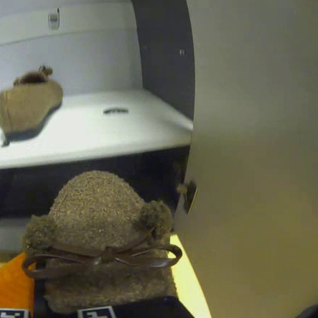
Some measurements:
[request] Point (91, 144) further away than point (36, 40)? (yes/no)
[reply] No
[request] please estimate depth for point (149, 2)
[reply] I'd estimate 13.7 inches.
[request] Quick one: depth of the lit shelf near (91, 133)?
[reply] Depth: 12.7 inches.
